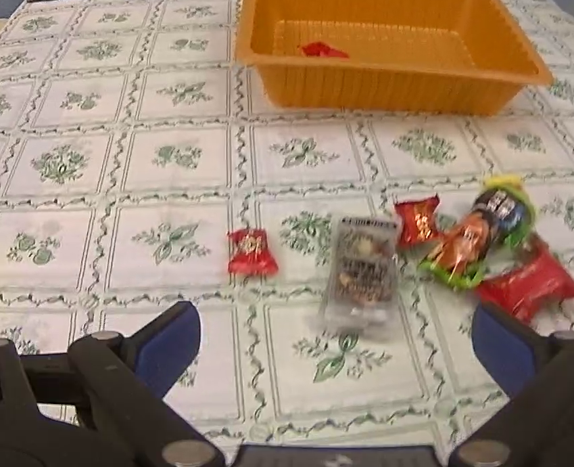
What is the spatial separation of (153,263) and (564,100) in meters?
0.432

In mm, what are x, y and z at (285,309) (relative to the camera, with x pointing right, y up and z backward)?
(-1, -45, -300)

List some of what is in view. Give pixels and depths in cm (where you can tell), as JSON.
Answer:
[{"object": "small red packet", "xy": [251, 251], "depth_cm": 30.8}, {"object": "clear brown packet", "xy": [362, 277]}, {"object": "larger red packet", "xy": [530, 283], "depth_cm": 27.8}, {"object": "orange tray", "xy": [506, 19], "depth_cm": 43.6}]

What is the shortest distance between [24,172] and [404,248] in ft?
0.982

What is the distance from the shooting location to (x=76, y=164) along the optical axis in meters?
0.376

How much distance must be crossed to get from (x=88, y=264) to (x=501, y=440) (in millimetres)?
300

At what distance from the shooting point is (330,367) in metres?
0.276

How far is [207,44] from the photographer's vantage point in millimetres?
493

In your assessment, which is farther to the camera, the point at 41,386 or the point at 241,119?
the point at 241,119

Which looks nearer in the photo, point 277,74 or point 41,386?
point 41,386

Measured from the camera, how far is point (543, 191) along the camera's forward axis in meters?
0.368

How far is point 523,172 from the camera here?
0.383 m

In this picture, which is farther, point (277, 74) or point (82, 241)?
point (277, 74)

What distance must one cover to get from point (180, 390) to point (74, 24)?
46.6cm

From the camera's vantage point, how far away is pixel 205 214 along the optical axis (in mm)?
348

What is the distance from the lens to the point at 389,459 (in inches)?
2.42

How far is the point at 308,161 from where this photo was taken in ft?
1.263

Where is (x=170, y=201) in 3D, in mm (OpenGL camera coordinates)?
(-83, 22, -355)
